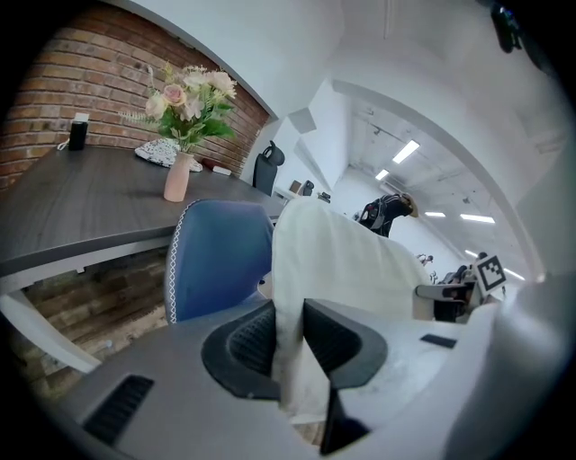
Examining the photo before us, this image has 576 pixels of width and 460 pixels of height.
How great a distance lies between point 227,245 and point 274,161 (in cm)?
106.9

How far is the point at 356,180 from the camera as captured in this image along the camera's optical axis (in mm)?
5177

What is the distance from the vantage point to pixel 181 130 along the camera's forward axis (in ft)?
0.626

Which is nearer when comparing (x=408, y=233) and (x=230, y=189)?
(x=230, y=189)

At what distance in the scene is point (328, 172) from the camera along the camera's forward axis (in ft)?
12.007

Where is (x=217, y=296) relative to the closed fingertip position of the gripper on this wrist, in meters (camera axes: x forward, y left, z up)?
(0.239, 0.224, -0.139)

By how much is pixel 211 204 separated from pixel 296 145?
208.1 cm

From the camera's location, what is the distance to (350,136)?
342.1 cm

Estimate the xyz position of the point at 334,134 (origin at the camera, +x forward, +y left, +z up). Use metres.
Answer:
(2.451, -0.930, 2.091)

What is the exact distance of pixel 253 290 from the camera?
1.864ft

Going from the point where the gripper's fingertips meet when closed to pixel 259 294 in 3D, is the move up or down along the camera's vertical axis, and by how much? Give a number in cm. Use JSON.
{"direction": "down", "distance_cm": 24.5}

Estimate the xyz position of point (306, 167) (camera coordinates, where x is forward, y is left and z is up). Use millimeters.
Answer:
(2665, -329, 1352)

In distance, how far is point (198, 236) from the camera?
0.254 metres

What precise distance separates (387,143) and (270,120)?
357.3cm

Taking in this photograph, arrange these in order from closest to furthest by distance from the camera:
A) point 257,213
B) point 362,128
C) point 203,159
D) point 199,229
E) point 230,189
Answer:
point 199,229
point 257,213
point 230,189
point 203,159
point 362,128

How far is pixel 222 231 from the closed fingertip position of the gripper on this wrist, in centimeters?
27.6

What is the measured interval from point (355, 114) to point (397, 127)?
1037mm

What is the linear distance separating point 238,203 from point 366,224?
1902mm

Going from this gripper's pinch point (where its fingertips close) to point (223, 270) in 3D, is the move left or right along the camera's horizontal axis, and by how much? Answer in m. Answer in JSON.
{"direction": "left", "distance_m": 0.190}

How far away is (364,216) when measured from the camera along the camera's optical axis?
189.3 cm

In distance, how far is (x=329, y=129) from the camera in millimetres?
2161

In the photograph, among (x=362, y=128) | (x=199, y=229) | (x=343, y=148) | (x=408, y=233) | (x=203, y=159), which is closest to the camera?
(x=199, y=229)

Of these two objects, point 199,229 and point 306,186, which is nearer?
point 199,229

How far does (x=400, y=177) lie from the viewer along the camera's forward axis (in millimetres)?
4179

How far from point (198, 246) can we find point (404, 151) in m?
3.847

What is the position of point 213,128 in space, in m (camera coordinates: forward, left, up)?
(0.255, 0.187, 0.254)
